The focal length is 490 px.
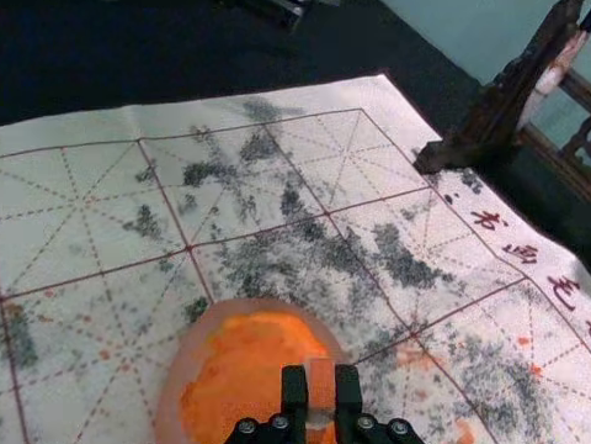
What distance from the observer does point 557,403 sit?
0.27m

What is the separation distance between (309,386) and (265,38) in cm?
39.1

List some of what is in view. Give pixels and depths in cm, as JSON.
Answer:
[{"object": "single orange-ended block", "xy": [321, 385], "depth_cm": 15.8}]

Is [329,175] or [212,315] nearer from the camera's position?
[212,315]

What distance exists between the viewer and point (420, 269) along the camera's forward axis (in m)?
0.32

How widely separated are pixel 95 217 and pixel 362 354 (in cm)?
17.3

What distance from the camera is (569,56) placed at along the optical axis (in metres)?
0.30

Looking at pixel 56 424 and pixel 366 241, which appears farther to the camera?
pixel 366 241

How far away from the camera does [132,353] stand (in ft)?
0.78

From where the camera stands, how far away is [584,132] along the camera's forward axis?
1.035 feet

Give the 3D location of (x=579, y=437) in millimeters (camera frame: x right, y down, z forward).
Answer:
(152, 115, 257)

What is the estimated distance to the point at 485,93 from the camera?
13.58 inches

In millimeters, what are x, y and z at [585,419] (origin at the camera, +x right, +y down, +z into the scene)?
(160, 109, 264)

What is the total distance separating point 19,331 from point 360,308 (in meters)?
0.18

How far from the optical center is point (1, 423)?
20.4 cm

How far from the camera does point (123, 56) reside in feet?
1.30

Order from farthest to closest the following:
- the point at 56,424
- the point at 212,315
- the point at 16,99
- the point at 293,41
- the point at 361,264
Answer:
1. the point at 293,41
2. the point at 16,99
3. the point at 361,264
4. the point at 212,315
5. the point at 56,424

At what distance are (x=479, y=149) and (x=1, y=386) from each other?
1.155ft
